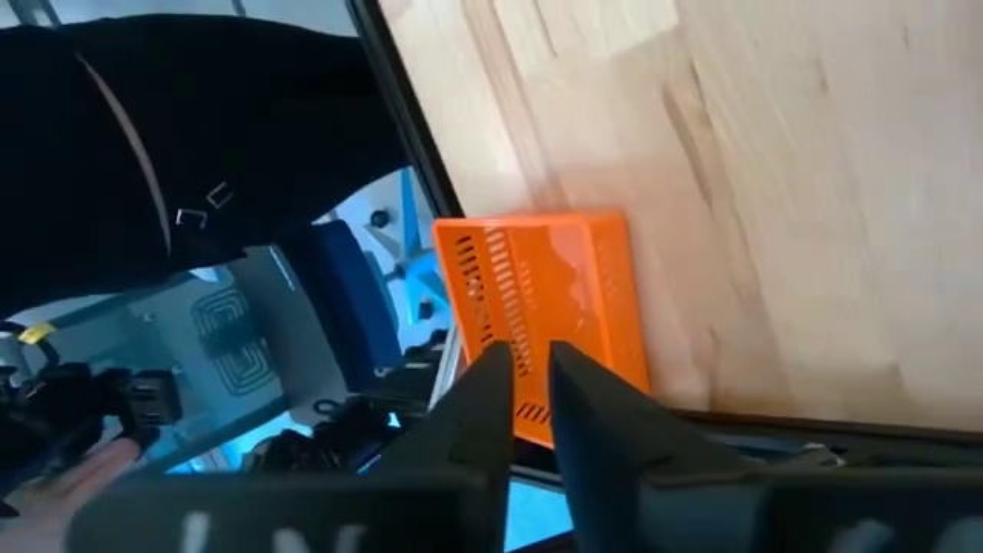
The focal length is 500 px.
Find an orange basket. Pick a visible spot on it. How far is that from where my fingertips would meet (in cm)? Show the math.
Where the fingertips would meet: pixel (538, 358), depth ≈ 10.9 cm
Orange basket: pixel (538, 269), depth ≈ 34.4 cm
Ahead = object depth - fingertip depth = 34.4 - 10.9 = 23.5 cm
Right of the fingertips ≈ 2.3 cm
Down from the fingertips ≈ -2.2 cm
Distance = √(ahead² + right² + down²) = √(23.5² + 2.3² + (-2.2)²) = 23.7 cm
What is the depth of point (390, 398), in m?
0.539
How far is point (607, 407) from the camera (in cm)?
7.3
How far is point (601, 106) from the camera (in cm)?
26.5
